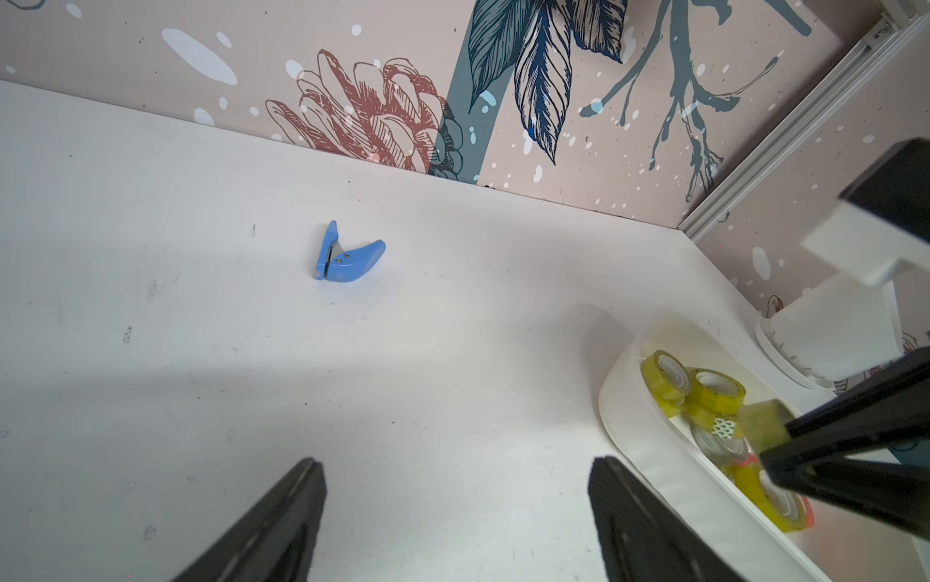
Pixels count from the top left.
If the end effector travels 2.9 inches straight along where it's pointed, does it stop short of the roll at (x=718, y=393)? Yes or no?

Yes.

Left of the end effector or right of it, where's the roll at (x=718, y=393)?

right

